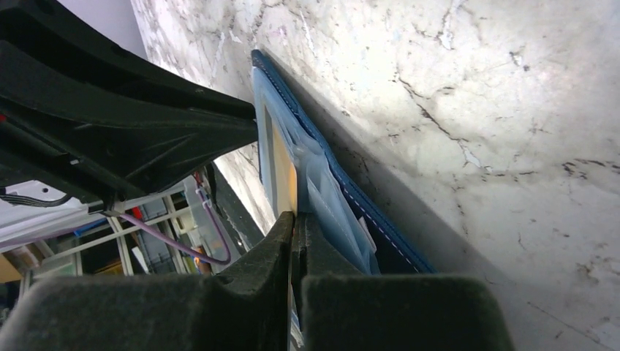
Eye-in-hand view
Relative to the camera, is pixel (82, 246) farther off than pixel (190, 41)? Yes
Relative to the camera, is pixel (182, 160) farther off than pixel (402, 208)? Yes
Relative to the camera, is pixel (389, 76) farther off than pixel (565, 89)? Yes
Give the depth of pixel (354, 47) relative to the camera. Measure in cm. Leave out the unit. 10.7
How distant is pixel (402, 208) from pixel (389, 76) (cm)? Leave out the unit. 4.6
